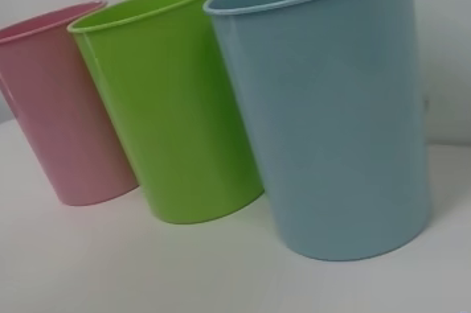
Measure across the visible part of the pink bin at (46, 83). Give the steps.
Actual span: about 26.9 cm
Edges: (38, 16), (96, 202)
Span in pixels = sqrt((96 - 38)^2 + (202 - 16)^2) = 195 px
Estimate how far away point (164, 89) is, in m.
0.49
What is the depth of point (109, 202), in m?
0.67
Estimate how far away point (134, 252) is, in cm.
54.7
